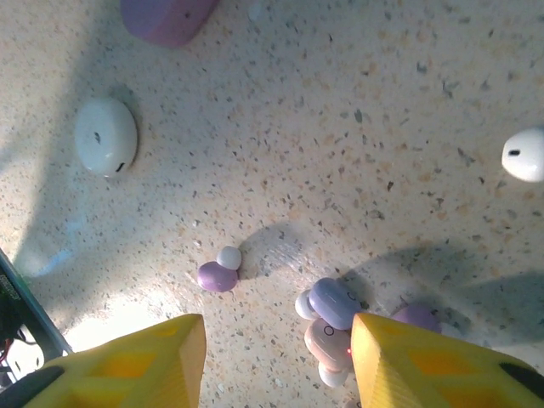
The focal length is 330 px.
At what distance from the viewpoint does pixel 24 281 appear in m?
0.327

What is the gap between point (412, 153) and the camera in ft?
0.388

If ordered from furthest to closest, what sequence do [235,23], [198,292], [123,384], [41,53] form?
1. [41,53]
2. [198,292]
3. [235,23]
4. [123,384]

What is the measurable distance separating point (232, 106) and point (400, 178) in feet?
0.288

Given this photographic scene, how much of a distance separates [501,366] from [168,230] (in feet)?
0.563

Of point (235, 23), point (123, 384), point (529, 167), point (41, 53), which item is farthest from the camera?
point (41, 53)

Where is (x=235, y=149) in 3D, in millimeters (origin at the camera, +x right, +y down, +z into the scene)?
(-18, -29, 163)

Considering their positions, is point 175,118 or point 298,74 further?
point 175,118

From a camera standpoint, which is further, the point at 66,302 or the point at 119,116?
the point at 66,302

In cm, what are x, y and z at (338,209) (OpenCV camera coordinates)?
(2.7, 0.1, 13.6)

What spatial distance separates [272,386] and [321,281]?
0.068 metres

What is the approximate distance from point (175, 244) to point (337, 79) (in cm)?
12.6

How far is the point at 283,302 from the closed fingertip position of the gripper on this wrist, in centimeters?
6.2

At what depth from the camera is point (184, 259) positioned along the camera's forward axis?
0.190m

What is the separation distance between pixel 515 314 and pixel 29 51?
380 mm

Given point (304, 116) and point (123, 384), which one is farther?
point (304, 116)

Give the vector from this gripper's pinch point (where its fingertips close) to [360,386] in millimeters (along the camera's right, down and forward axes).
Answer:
(21, 12, -7)

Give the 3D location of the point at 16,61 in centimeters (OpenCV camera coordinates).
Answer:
(-23.5, -13.3, 30.1)

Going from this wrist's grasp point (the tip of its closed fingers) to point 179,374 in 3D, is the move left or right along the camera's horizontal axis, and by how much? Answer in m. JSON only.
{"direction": "left", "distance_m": 0.021}

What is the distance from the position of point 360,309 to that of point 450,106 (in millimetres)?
79

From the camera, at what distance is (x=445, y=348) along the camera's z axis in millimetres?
70

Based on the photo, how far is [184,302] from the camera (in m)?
0.193

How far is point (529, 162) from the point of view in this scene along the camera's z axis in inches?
3.61

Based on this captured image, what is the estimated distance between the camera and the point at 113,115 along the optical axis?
194mm

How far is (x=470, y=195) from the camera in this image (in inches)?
4.30

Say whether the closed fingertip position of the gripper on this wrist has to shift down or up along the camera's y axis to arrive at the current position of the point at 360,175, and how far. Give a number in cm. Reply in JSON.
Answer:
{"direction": "up", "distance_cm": 4.7}

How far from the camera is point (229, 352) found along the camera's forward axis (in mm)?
176
